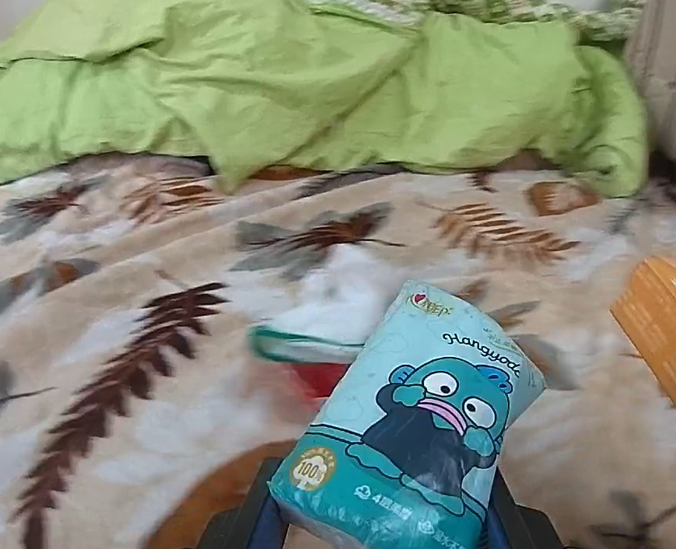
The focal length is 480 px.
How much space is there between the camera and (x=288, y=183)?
21.77 inches

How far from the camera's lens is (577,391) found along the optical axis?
26.6 cm

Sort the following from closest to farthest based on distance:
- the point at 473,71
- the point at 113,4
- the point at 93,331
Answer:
the point at 93,331
the point at 113,4
the point at 473,71

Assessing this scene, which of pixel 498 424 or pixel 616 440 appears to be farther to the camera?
pixel 616 440

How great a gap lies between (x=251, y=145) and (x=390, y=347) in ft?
1.550

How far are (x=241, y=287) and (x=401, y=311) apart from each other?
0.805ft

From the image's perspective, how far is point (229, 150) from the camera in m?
0.529

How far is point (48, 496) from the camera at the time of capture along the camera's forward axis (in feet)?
0.611

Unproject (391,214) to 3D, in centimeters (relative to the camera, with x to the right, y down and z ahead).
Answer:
(5.4, -6.3, 48.9)

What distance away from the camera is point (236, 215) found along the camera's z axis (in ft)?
1.536

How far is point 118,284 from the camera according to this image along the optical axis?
0.342 m

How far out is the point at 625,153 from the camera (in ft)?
1.943

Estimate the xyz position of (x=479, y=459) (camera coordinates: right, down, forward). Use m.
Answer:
(0.030, 0.039, 0.093)

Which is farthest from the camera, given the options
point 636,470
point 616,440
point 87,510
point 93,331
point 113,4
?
point 113,4

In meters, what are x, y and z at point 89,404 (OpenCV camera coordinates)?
(-0.146, 0.070, 0.244)

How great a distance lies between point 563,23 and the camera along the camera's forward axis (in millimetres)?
704

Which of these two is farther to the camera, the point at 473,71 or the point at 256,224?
the point at 473,71

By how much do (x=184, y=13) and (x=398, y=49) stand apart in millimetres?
289

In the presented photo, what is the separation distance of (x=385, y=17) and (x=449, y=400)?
646mm

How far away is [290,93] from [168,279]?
0.299 m

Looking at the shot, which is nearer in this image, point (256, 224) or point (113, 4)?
point (256, 224)

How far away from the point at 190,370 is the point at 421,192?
0.365m

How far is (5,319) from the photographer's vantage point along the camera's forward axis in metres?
0.306
